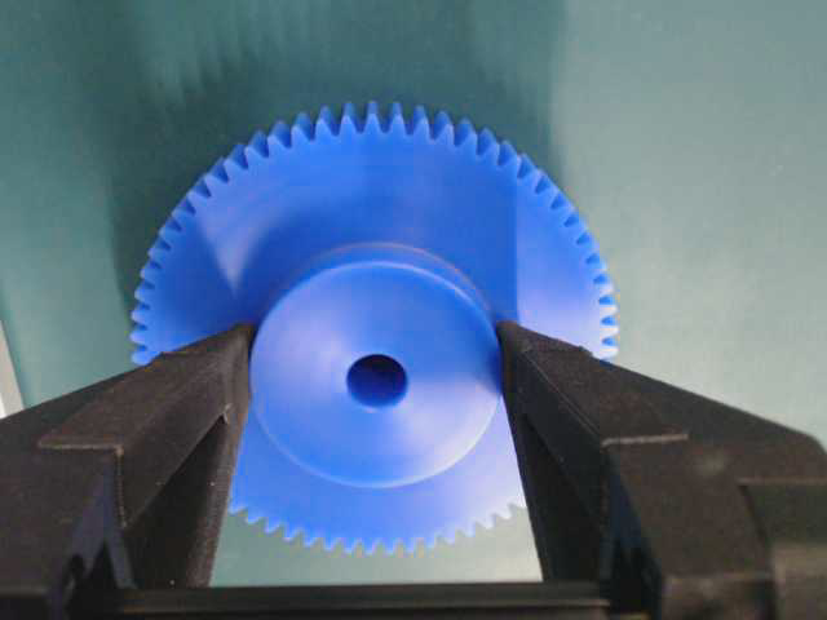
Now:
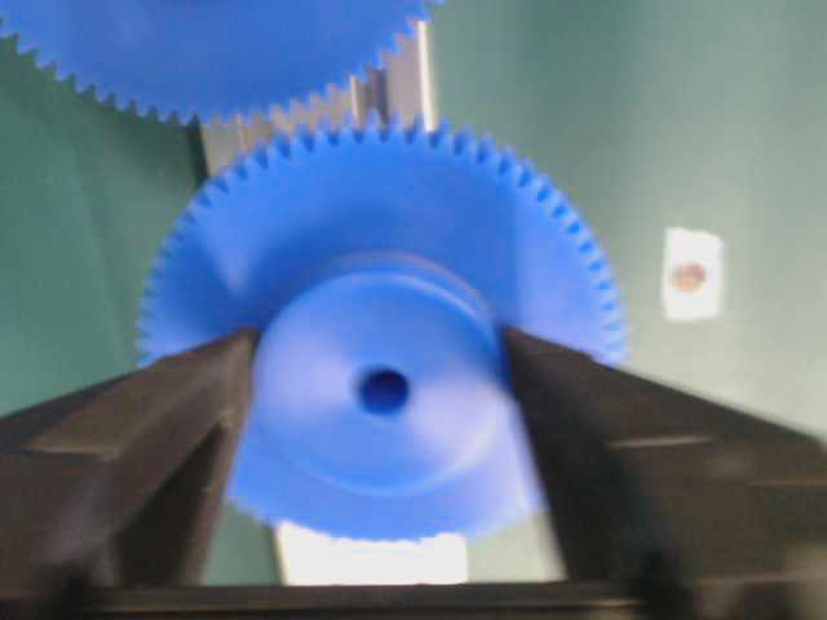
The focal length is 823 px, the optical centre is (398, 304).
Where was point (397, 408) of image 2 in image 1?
moved
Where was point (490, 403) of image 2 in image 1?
moved
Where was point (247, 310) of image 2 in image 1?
moved
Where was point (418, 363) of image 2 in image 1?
moved
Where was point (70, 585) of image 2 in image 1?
on the gripper
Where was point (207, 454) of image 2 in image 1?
on the gripper
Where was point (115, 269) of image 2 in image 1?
out of view
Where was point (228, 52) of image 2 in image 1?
out of view
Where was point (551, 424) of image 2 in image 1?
on the gripper
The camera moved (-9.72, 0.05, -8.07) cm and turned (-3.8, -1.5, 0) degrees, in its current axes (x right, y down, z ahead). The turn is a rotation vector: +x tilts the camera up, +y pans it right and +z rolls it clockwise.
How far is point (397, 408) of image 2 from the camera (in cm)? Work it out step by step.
Match in image 1: it moved, so can't triangulate
Estimated depth ≈ 14.0 cm
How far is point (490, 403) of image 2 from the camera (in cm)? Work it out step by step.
Match in image 1: it moved, so can't triangulate
Estimated depth ≈ 13.9 cm
